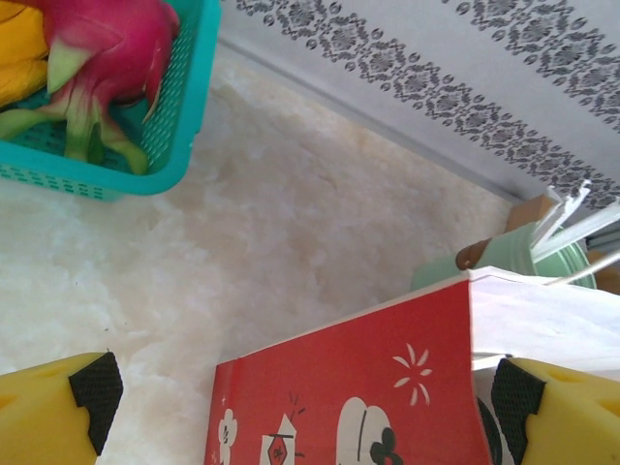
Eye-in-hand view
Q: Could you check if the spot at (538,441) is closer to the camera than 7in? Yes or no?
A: Yes.
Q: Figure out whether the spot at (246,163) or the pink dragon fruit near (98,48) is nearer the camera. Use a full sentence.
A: Of the pink dragon fruit near (98,48) and the spot at (246,163), the shallower in depth is the pink dragon fruit near (98,48).
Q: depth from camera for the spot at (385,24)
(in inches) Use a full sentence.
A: From the lens, the spot at (385,24) is about 17.7in away.
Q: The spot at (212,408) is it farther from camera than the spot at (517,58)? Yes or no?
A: No.
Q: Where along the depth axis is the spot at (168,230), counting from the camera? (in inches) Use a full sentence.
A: The z-distance from the camera to the spot at (168,230) is 13.9in.
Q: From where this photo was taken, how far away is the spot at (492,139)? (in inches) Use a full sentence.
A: The distance from the camera to the spot at (492,139) is 23.5in.
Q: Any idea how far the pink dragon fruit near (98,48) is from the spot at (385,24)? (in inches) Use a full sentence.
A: The Euclidean distance from the pink dragon fruit near (98,48) to the spot at (385,24) measures 12.6in.
